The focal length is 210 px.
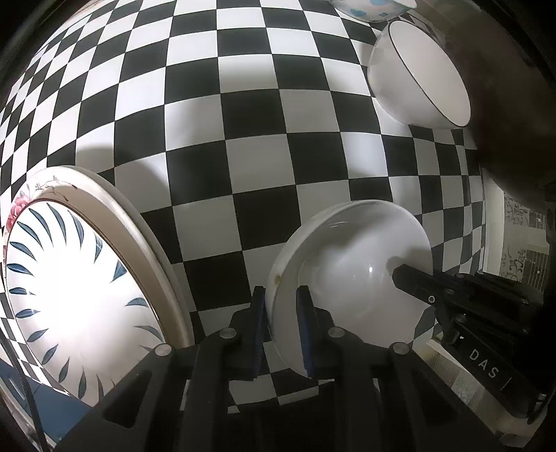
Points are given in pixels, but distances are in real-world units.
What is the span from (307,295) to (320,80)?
0.164m

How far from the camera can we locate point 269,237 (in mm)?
147

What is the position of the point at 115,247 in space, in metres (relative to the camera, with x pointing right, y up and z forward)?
(-0.082, -0.006, 0.084)

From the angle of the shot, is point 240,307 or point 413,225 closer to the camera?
point 413,225

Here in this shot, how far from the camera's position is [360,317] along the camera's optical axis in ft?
0.491

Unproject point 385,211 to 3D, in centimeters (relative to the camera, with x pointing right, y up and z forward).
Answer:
(6.1, 1.4, 11.2)

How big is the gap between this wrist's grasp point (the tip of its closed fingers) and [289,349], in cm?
3.8

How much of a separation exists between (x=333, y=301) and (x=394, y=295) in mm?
47

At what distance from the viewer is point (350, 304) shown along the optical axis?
15.3 cm

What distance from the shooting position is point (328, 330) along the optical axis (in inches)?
3.09

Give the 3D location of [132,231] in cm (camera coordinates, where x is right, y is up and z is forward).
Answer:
(-7.3, 0.2, 8.8)

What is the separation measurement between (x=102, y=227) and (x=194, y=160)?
0.244 ft

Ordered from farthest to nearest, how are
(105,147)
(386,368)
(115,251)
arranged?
(105,147) → (115,251) → (386,368)

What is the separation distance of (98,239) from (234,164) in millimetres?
101

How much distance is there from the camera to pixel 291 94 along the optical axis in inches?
5.38

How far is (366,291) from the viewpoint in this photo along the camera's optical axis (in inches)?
5.98

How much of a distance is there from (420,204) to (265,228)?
15.6cm

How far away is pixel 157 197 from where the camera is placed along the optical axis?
12.6 cm

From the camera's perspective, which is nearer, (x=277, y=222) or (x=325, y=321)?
(x=325, y=321)

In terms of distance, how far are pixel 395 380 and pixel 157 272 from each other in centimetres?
11.2

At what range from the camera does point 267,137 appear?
13.8cm

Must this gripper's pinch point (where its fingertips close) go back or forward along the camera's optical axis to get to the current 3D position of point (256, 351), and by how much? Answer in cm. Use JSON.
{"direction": "back", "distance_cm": 5.9}

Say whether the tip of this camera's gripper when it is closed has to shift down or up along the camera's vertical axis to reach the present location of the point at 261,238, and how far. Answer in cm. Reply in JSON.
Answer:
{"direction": "up", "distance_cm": 3.3}

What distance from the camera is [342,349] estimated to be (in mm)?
67

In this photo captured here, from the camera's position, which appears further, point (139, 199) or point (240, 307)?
point (240, 307)

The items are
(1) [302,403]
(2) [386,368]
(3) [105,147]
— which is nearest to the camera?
(2) [386,368]

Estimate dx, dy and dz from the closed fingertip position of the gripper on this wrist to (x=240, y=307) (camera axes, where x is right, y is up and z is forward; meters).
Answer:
(-0.028, -0.018, 0.019)
